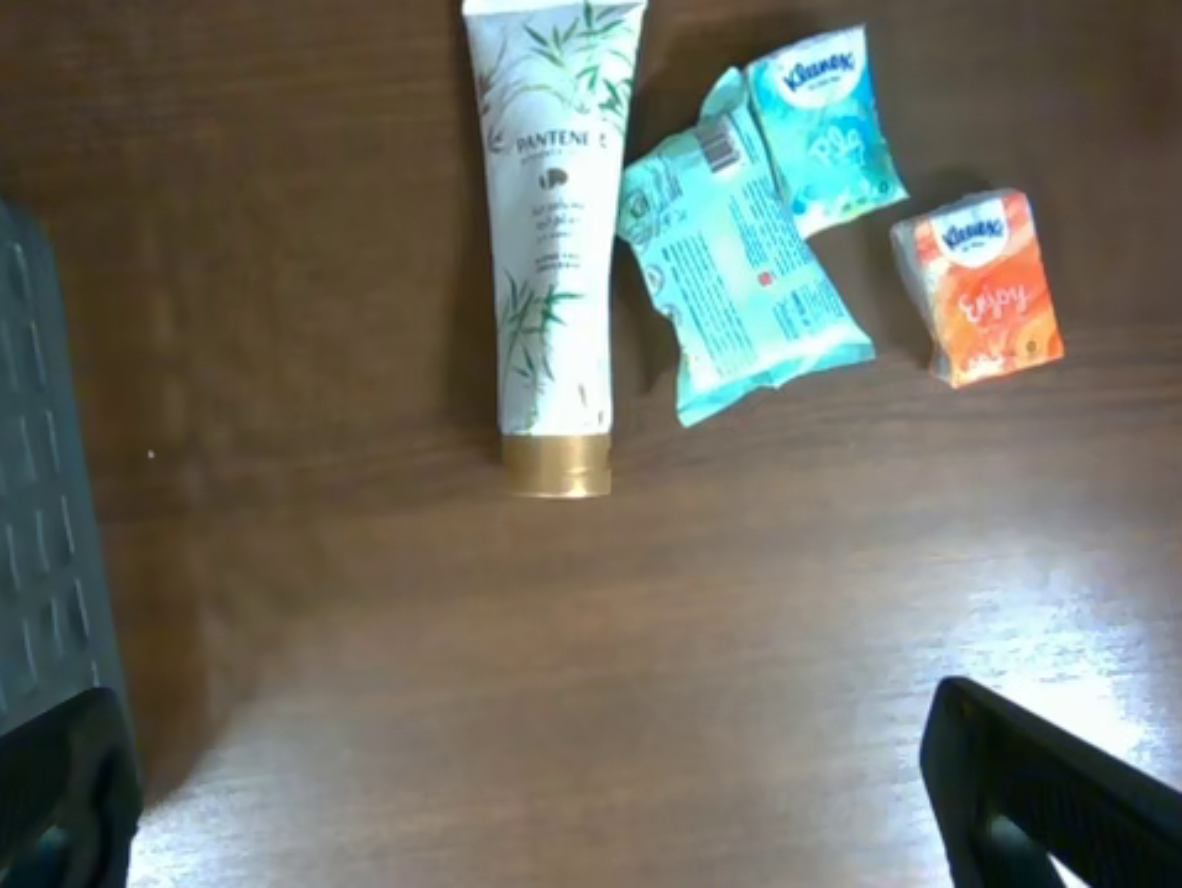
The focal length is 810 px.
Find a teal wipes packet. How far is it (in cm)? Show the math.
Position in the image: (743, 293)
Opposite edges: (663, 143), (778, 387)
Span in pixels = sqrt((778 - 663)^2 + (387 - 143)^2) = 270 px
Actual span: about 11.2 cm
Distance from the camera = focal length * actual span / span in pixels = 810 * 11.2 / 270 = 33.6 cm
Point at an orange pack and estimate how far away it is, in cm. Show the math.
Position in the image: (968, 253)
Opposite edges: (955, 204), (1004, 375)
Span in pixels = sqrt((1004 - 955)^2 + (375 - 204)^2) = 178 px
Actual span: about 7.6 cm
Distance from the camera = focal length * actual span / span in pixels = 810 * 7.6 / 178 = 34.6 cm
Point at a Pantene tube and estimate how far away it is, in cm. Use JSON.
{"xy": [550, 43], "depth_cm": 32.7}
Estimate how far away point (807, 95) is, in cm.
32.1
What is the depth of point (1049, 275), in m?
0.366
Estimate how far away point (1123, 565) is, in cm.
38.8
